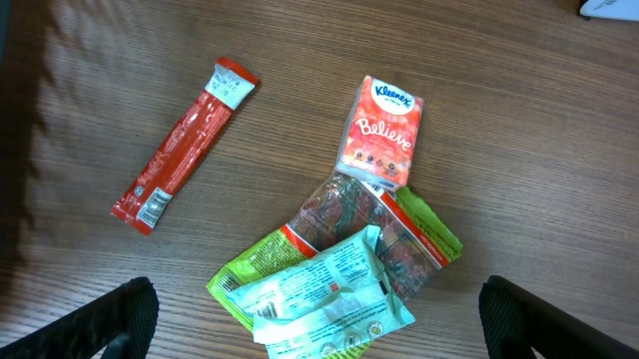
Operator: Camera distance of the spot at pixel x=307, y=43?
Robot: Maybe 10.2 in.
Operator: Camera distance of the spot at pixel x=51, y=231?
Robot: Maybe 9.9 in.
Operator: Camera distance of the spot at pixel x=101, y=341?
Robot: Maybe 2.8 in.
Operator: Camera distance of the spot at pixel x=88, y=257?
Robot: Maybe 10.1 in.
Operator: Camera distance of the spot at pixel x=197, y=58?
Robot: Maybe 9.9 in.
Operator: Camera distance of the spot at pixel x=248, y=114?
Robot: Maybe 10.3 in.
